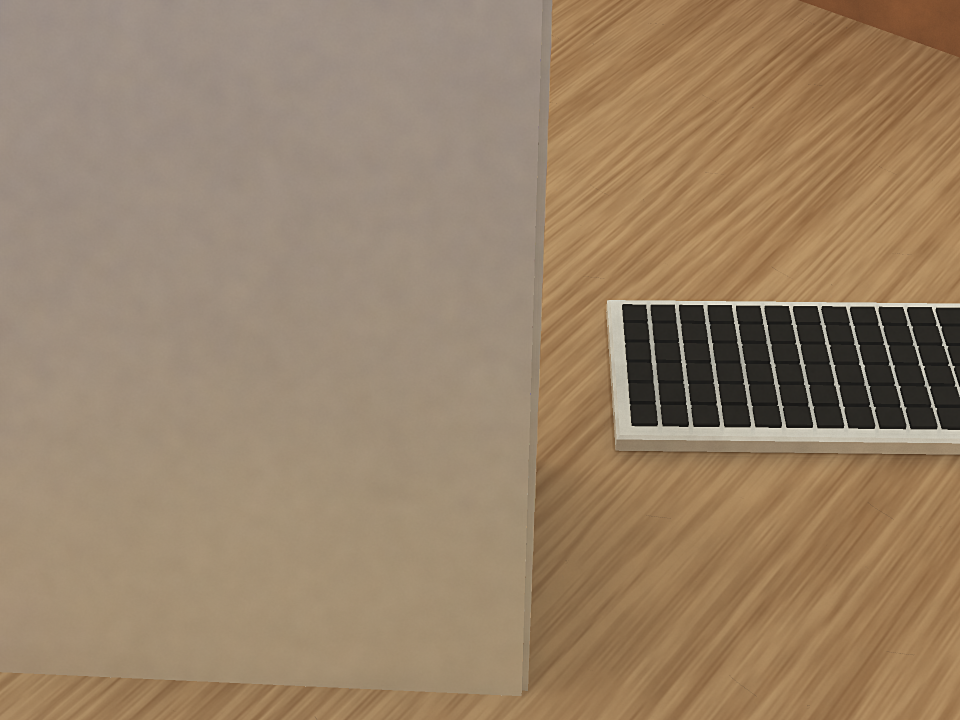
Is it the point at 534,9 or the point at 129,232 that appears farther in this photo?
the point at 129,232

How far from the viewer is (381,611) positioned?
73.9 cm

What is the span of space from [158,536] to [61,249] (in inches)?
6.93

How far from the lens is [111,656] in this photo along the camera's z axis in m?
0.778

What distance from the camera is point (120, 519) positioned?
701 millimetres

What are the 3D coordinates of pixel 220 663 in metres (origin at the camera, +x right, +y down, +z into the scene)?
(-0.137, 0.160, 0.777)

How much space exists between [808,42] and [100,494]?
80.5cm

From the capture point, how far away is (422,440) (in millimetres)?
652

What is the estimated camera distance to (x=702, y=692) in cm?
78.4

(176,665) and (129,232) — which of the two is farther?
(176,665)

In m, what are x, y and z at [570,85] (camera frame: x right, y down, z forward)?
(0.074, -0.226, 1.213)

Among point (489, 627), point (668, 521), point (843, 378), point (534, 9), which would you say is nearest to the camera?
point (534, 9)

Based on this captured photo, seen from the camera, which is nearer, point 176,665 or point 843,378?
point 176,665

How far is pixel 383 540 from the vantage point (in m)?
0.701

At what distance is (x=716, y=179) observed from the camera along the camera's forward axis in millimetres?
1118

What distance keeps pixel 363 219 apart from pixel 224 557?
0.224 m

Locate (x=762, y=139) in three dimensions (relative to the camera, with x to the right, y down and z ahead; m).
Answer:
(0.221, -0.173, 1.156)

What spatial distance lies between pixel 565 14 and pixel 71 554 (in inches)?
29.57

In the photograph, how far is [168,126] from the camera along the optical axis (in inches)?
21.45

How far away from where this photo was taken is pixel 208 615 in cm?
74.9

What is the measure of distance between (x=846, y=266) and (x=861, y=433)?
18.0 cm

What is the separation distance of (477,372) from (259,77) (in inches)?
6.37

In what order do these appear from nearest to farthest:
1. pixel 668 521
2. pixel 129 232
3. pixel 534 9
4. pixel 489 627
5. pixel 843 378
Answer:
pixel 534 9, pixel 129 232, pixel 489 627, pixel 668 521, pixel 843 378
